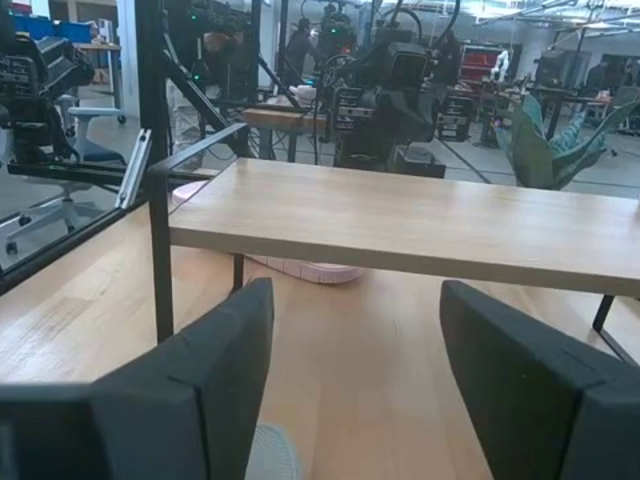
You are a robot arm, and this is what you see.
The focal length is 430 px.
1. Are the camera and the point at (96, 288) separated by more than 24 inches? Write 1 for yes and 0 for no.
0
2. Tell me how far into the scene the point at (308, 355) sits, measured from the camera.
14.9 inches.
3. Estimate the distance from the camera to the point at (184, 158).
10.3 inches.
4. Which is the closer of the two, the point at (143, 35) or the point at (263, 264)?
The point at (263, 264).
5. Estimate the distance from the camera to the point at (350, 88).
22.3 inches.
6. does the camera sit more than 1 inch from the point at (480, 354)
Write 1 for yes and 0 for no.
1
